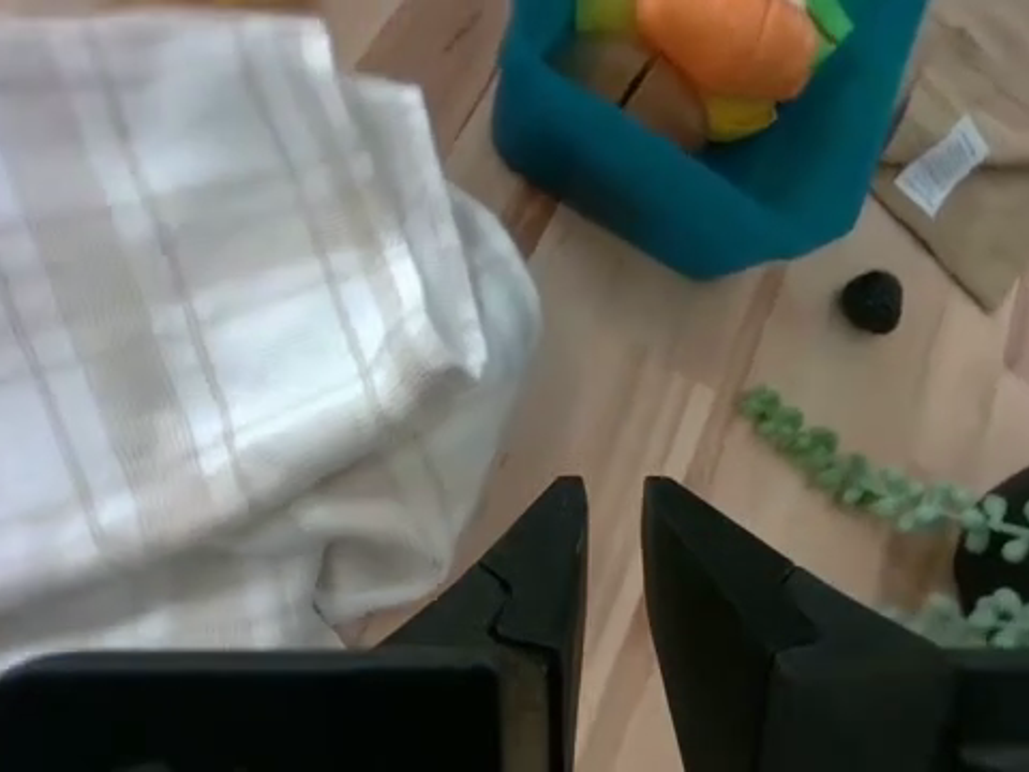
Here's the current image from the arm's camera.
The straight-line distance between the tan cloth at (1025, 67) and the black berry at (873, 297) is twenty centimetres.
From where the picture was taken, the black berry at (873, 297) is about twenty-nine centimetres away.
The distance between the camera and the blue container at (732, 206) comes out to twenty-one centimetres.
